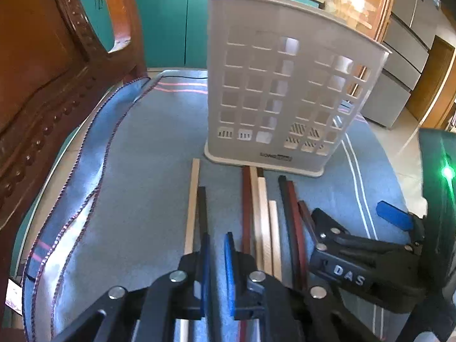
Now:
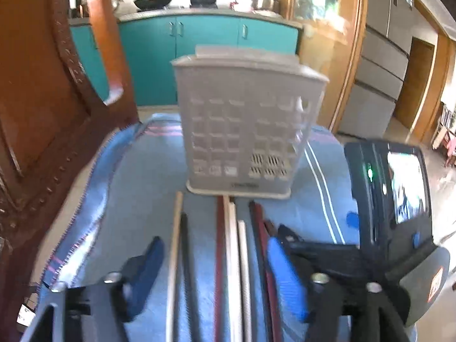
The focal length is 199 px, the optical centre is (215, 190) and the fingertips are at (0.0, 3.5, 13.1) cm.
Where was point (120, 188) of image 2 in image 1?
[121, 153]
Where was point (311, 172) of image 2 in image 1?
[344, 151]
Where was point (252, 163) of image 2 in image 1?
[291, 131]
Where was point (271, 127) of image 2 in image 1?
[321, 91]
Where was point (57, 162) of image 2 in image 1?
[41, 122]
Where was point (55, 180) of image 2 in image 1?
[36, 146]
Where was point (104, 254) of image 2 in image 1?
[100, 239]
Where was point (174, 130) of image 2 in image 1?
[189, 87]
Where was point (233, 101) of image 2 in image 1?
[282, 51]
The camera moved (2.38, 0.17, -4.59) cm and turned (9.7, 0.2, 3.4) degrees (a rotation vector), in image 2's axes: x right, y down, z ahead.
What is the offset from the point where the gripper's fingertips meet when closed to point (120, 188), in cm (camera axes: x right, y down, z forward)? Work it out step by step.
Match in image 1: (121, 153)
Lens distortion: too large to triangulate
Estimated depth ~ 23.4 cm
Right of the camera ~ -12.2 cm
Down from the camera ~ -0.3 cm
Offset = (right, down, depth) - fingertips = (-12.2, -0.3, 23.4) - (0.0, 3.5, 13.1) = (-12.2, -3.8, 10.3) cm
If I closed now, would that point be between the fingertips? no
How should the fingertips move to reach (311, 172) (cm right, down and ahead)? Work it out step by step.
Match in image 1: (344, 151)
Lens distortion: too large to triangulate
Estimated depth ~ 27.9 cm
Right of the camera ~ 14.8 cm
Down from the camera ~ -2.8 cm
Offset = (right, down, depth) - fingertips = (14.8, -2.8, 27.9) - (0.0, 3.5, 13.1) = (14.8, -6.3, 14.8) cm
If I closed now, would that point be between the fingertips? no
